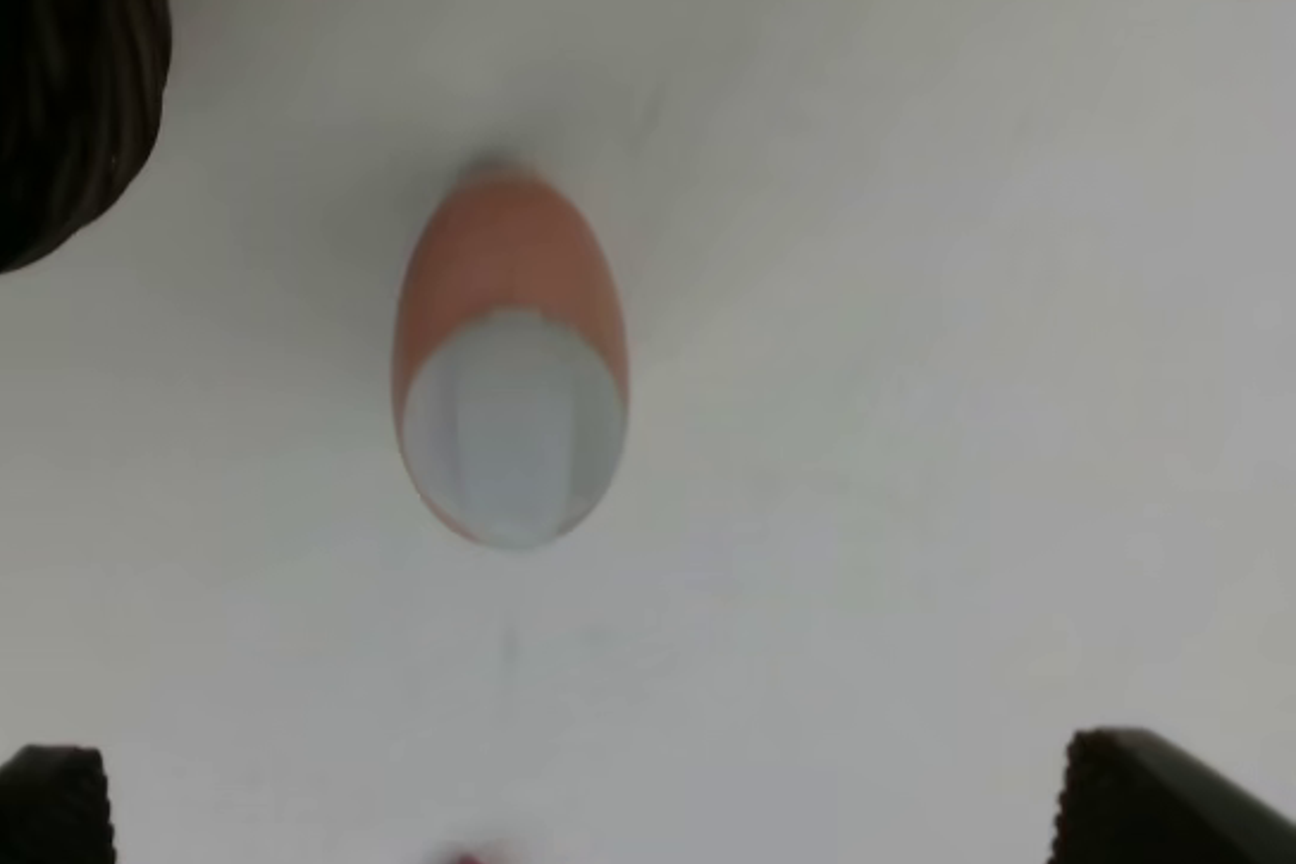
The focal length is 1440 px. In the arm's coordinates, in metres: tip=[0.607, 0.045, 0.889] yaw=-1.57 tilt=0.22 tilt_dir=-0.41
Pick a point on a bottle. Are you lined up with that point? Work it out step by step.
Bottle: at (511, 356)
Where the gripper would land: (486, 424)
Offset right in the picture ≈ -0.002 m
Offset up in the picture ≈ 0.029 m
Picture right, in the arm's axes = (cos(yaw), sin(yaw)) = (cos(-1.57), sin(-1.57)) = (0.001, -1.000)
Picture up, in the arm's axes = (-sin(yaw), cos(yaw)) = (1.000, 0.001)
Move = offset right × picture right + offset up × picture up = -0.002 × (0.001, -1.000) + 0.029 × (1.000, 0.001) = (0.029, 0.002) m
New position = tip + move = (0.607, 0.045) + (0.029, 0.002) = (0.636, 0.047) m
Distance to move = √(0.029² + 0.002²) = 0.029 m
Lined up (within 0.02 m)? 0.029 ≥ 0.02, so no
